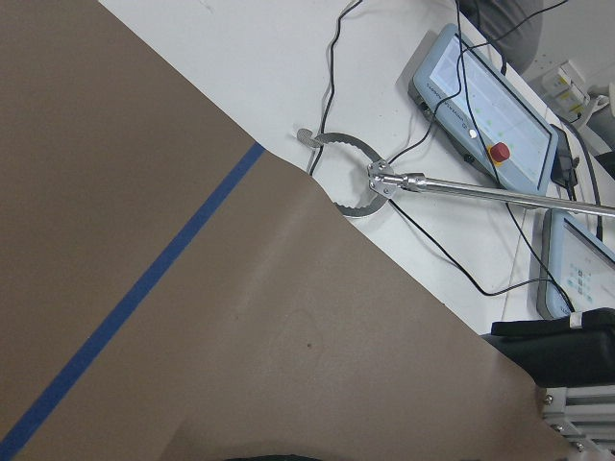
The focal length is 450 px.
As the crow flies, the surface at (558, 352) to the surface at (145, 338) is 15.1 inches.
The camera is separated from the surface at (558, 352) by 17.1 inches.
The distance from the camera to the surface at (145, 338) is 10.9 inches.
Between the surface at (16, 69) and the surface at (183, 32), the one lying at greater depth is the surface at (183, 32).
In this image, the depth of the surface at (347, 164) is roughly 22.5 inches.
